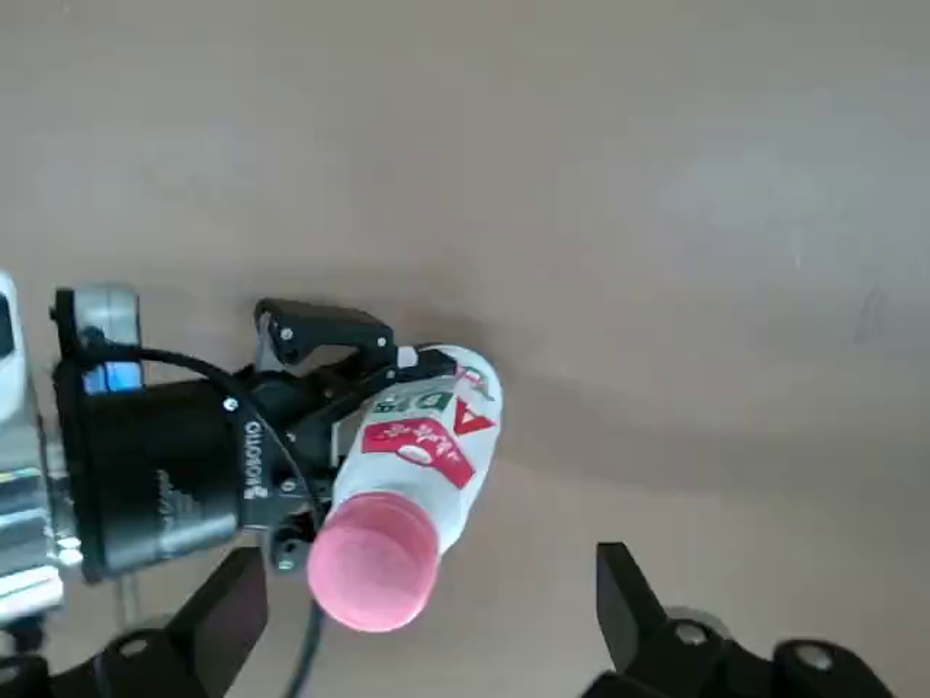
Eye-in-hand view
Operator: is the pink cap thinner than 7.9 centimetres across
Answer in JSON.
Robot: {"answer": true}
Operator: I want the one farther from the camera, the bottle or the pink cap. Answer in JSON.
Robot: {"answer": "bottle"}
